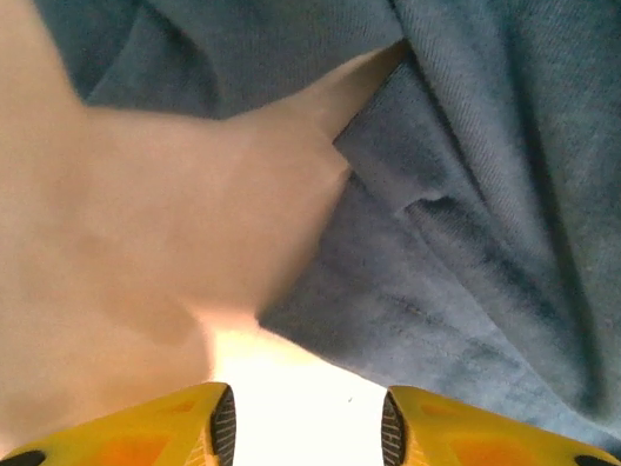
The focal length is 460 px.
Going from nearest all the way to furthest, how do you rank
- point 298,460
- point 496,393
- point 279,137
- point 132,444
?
point 132,444 → point 279,137 → point 298,460 → point 496,393

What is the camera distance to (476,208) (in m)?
0.101

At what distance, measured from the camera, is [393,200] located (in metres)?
0.101

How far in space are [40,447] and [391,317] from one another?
76mm

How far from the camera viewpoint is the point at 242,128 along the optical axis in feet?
0.288

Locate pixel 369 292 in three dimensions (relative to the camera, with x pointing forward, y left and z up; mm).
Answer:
(108, -14, -14)

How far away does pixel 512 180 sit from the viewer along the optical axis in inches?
3.73

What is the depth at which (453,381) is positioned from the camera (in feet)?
0.433

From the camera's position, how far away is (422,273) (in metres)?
0.113

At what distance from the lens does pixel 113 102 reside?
75 millimetres

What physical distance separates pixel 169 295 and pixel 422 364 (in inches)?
2.79

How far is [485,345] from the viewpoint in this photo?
0.434ft

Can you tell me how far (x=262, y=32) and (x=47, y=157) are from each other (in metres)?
0.041

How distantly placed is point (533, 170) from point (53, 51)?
0.090 meters

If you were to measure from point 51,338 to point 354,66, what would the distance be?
78 millimetres

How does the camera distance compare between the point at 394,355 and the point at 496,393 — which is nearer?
the point at 394,355

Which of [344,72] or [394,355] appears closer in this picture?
[344,72]

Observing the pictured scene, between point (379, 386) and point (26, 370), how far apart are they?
0.267 feet

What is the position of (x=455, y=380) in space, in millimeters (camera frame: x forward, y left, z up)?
(132, -42, -42)

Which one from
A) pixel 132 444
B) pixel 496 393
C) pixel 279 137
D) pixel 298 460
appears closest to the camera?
pixel 132 444

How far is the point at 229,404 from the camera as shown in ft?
0.292

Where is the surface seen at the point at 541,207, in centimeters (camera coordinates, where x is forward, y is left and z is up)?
(9.6, -4.8, 0.5)

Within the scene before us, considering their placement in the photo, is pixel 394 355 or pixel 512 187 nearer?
pixel 512 187
